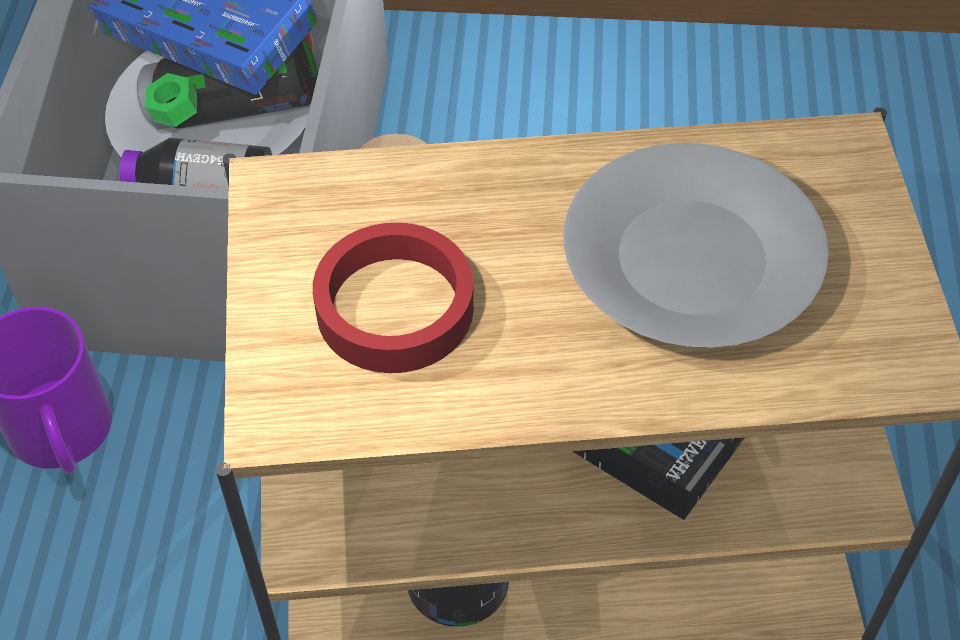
Give me the range from the camera to the nut at (167,92).
1.252 m
What's the range from the camera to the mug at (59,408)?
1.147 m
Depth estimate for the plate at (695,245), please.
0.905 m
Which object has the greater depth, the surface at (58,385) or the surface at (451,410)?
The surface at (58,385)
Which of these is closer to the viewer: the surface at (336,615) or the surface at (287,129)?
The surface at (336,615)
Taking depth into account, what's the distance between the surface at (451,410) and the nut at (167,92)?
0.545 m
how far away is the surface at (287,129) from the surface at (58,385)
0.317 m
The surface at (648,637) is how far from the camera?
1.100 m
